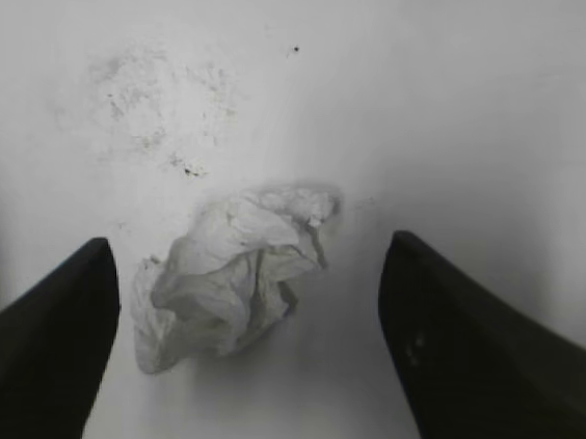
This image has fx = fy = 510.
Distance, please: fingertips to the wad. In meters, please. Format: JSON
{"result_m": 0.043}
